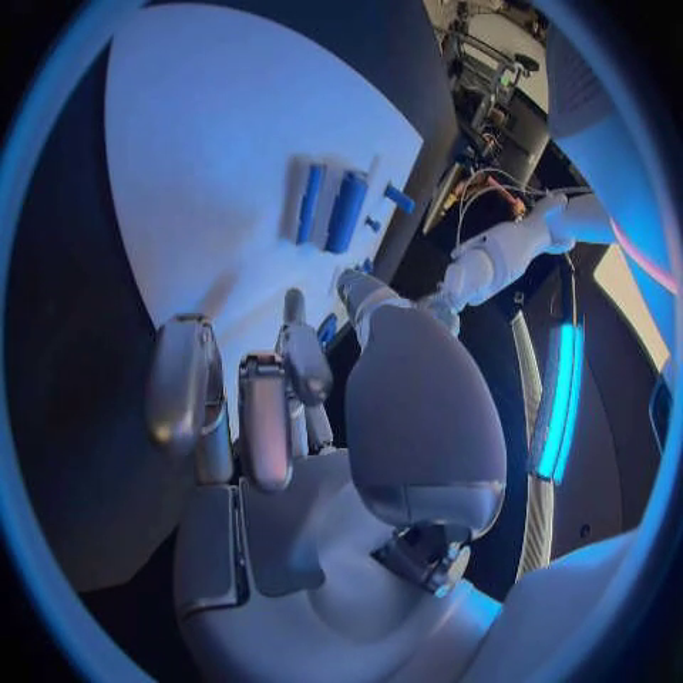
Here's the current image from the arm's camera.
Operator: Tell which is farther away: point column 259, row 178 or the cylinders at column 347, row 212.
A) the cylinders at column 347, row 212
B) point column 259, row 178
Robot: A
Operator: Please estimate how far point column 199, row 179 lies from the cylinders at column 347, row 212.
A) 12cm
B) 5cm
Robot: A
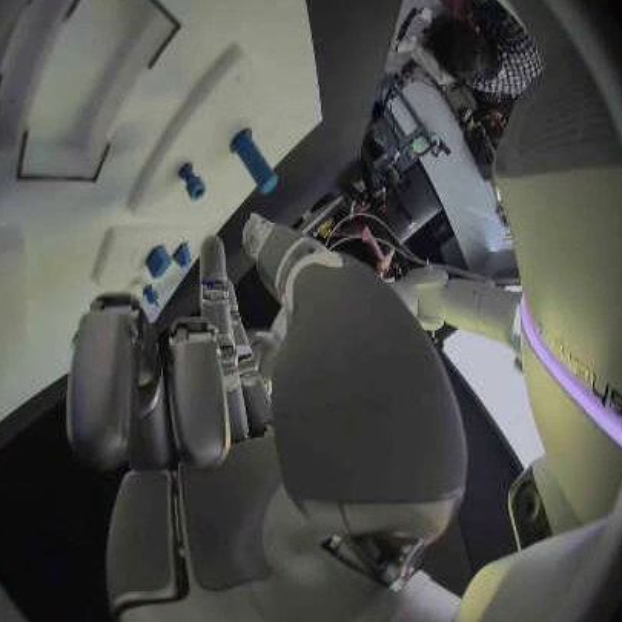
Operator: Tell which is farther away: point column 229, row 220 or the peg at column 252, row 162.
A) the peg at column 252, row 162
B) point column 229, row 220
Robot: B
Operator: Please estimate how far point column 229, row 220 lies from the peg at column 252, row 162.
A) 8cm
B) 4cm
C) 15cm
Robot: C
